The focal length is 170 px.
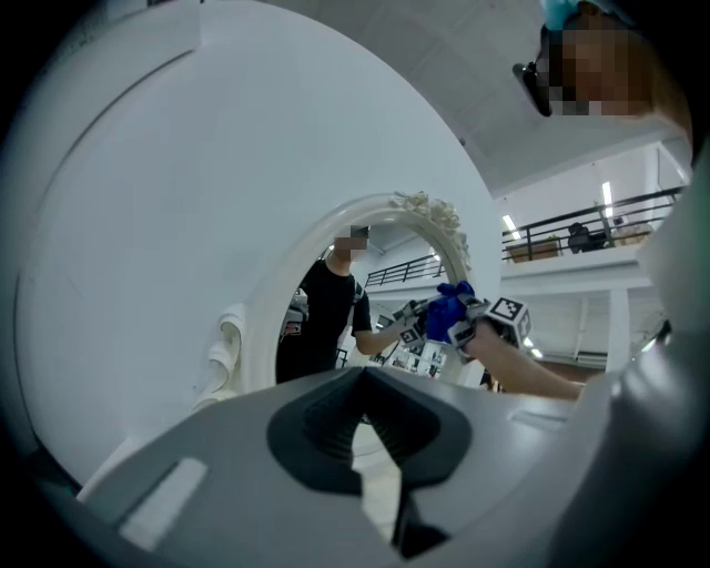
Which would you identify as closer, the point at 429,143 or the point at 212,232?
the point at 212,232

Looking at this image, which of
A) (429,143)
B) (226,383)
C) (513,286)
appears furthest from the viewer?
(513,286)

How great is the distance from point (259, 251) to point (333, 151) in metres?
0.258

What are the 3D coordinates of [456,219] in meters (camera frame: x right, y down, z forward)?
(0.249, -0.169, 0.380)

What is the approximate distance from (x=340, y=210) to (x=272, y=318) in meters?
0.210

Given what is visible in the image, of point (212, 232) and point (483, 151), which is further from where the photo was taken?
point (483, 151)

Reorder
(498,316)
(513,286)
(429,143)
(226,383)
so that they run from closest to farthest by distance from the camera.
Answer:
(226,383)
(498,316)
(429,143)
(513,286)

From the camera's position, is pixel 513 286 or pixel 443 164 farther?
pixel 513 286

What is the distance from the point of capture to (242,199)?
0.729ft

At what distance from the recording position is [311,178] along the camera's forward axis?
27.2 centimetres

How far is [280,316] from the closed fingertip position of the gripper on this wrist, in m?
0.176

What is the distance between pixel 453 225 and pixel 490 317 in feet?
0.801

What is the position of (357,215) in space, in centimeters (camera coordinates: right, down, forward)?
(-0.3, -12.6, 29.1)

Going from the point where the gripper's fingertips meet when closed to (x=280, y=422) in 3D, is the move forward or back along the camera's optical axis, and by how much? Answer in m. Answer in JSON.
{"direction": "back", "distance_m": 0.063}

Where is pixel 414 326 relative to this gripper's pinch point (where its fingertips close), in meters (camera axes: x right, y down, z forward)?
(0.154, 0.072, 0.366)

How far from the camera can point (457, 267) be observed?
425 millimetres

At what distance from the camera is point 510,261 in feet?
7.652

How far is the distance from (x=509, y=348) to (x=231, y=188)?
1.810 ft

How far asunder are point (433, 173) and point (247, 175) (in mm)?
496

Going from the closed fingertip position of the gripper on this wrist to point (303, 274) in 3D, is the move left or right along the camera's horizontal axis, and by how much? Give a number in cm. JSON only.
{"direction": "left", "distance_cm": 9.5}

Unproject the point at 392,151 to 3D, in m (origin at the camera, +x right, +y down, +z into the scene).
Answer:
(0.086, -0.353, 0.370)

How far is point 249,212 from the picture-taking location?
0.745ft

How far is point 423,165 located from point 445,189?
10.5 centimetres

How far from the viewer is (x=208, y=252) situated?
0.663 ft

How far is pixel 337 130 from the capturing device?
30.7 cm

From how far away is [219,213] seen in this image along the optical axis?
208 mm

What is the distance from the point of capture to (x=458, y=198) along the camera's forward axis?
0.495m
